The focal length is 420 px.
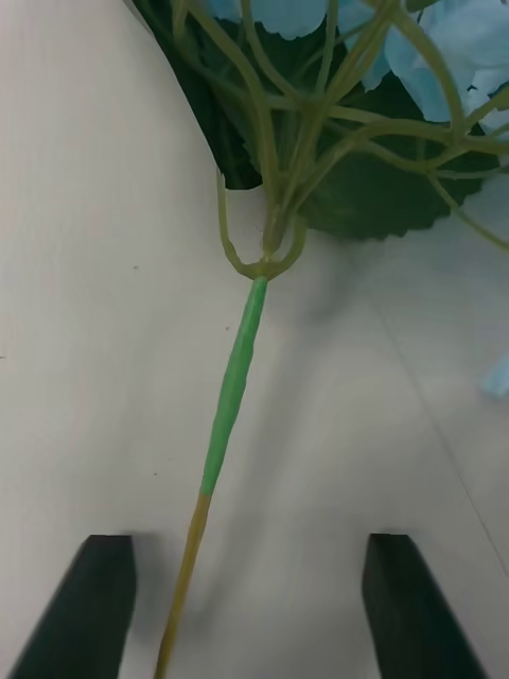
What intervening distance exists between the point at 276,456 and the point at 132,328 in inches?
2.04

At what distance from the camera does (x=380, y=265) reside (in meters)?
0.12

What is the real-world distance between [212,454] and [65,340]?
1.97 inches

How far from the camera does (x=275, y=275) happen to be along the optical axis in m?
0.11

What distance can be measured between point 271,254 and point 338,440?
0.05m

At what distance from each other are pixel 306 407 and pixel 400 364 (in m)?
0.03

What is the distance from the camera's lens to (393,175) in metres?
0.11

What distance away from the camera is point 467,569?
108 mm

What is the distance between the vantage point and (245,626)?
0.11 m

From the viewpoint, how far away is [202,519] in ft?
0.35

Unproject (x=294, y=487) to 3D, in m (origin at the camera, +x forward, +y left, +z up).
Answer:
(0.109, -0.011, -0.039)

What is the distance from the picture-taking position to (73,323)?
11.2 centimetres

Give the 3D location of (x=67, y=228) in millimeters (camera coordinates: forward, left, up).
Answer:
(115, 51, 31)

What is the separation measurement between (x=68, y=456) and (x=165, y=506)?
2.9 cm

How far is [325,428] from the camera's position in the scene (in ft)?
0.36

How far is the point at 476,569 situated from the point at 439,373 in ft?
0.17

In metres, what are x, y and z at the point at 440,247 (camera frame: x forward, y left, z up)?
(0.116, -0.053, 0.026)

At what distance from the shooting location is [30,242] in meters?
0.11
